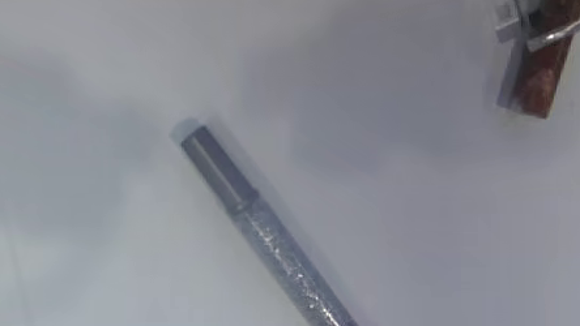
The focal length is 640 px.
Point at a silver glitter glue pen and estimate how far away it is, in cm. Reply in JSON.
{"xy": [316, 301], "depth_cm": 24.2}
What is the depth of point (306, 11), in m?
0.23
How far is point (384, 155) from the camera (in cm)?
24.7
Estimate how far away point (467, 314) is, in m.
0.26
